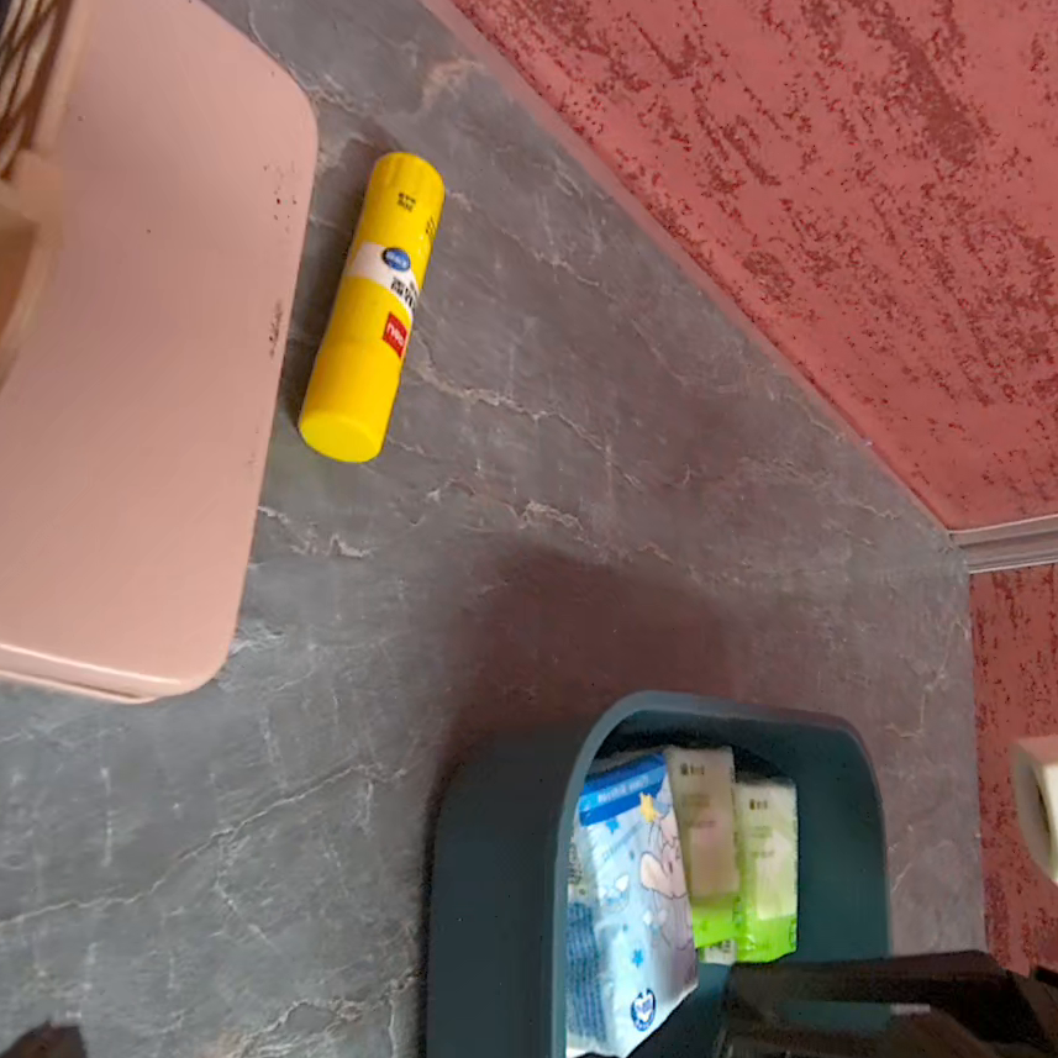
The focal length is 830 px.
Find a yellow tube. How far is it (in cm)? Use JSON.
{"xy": [351, 391], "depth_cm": 24.2}
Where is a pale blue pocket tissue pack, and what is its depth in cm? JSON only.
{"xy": [631, 957], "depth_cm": 24.3}
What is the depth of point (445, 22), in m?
0.33
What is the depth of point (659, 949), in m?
0.26
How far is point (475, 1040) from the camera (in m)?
0.24
